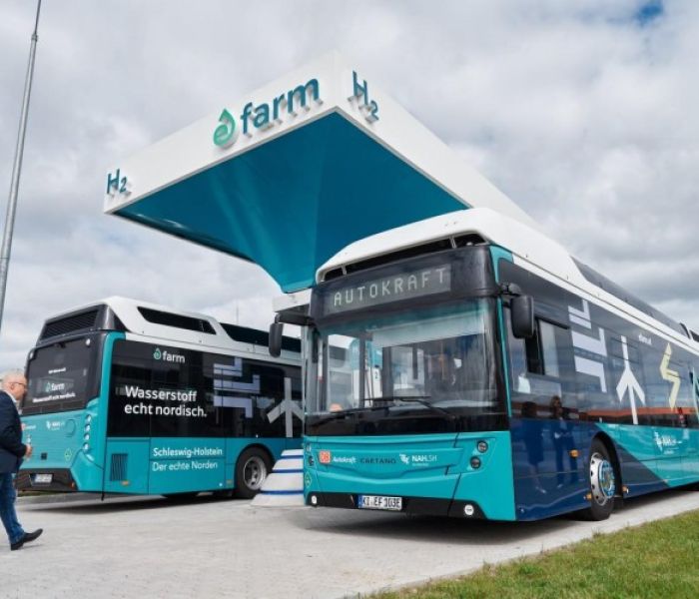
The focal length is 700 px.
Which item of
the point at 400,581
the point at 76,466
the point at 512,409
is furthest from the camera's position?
the point at 76,466

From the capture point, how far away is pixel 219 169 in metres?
16.1

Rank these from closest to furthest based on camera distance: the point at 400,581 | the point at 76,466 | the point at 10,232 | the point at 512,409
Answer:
the point at 400,581 < the point at 512,409 < the point at 76,466 < the point at 10,232

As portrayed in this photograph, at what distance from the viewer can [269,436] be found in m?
14.0

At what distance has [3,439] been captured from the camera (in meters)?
6.48

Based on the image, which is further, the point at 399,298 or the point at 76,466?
the point at 76,466

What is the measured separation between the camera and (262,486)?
488 inches

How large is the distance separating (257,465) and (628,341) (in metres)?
7.44

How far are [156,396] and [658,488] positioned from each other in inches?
315

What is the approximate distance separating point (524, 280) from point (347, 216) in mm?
9822

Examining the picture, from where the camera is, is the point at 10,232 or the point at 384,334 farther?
the point at 10,232

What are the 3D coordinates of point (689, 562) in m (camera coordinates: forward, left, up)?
(5.25, -2.54, -1.96)

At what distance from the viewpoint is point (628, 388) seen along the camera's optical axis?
9547mm

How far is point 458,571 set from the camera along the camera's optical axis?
16.8 feet

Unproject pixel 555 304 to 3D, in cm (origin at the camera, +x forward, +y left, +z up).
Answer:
(801, -235, -6)

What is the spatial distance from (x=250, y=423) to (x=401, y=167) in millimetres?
6508

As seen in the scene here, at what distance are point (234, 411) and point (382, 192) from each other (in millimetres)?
6301

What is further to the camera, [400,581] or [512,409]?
[512,409]

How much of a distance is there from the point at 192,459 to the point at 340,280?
5.96 meters

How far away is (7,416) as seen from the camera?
657 centimetres

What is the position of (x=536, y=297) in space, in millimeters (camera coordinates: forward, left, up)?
(7676, -2043, 27)

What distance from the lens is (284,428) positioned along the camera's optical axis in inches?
566

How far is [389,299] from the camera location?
7418mm
